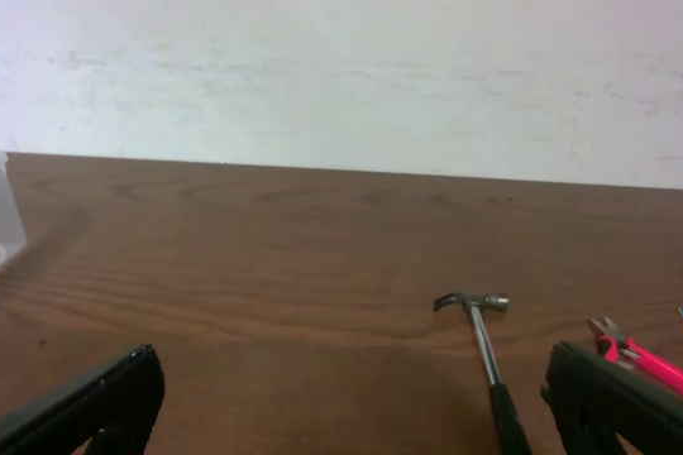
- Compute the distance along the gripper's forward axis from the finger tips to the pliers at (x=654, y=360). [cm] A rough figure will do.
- Something like 17 centimetres.
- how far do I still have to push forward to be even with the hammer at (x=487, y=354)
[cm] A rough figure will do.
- The hammer at (x=487, y=354) is 17 centimetres ahead.
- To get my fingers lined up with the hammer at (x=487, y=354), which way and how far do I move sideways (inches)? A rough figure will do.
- Should be 4 inches to the right.
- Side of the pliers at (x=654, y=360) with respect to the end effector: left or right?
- Going by the photo, right.
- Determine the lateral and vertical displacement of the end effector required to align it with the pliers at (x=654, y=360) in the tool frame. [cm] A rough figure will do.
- It's 23 centimetres to the right and 15 centimetres down.
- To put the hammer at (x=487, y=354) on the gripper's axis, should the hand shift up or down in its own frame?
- To aim directly at the hammer at (x=487, y=354), the end effector must shift, in its own frame, down.
